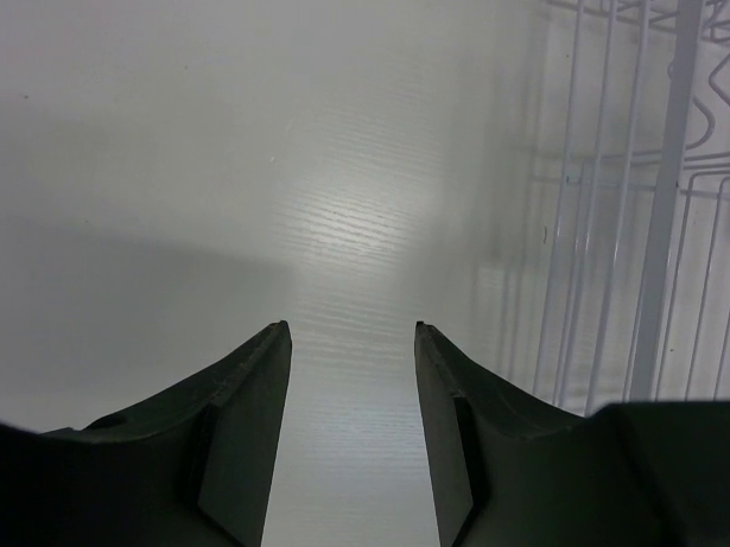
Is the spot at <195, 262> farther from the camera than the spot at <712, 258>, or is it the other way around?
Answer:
The spot at <712, 258>.
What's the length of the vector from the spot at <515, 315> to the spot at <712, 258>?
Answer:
0.182 m.
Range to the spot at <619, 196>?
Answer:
0.321 m.
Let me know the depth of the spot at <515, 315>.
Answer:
0.311 m.
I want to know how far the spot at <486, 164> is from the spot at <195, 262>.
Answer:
0.182 m.
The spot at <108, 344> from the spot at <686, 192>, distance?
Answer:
0.396 m.
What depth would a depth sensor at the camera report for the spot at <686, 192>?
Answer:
0.338 m.
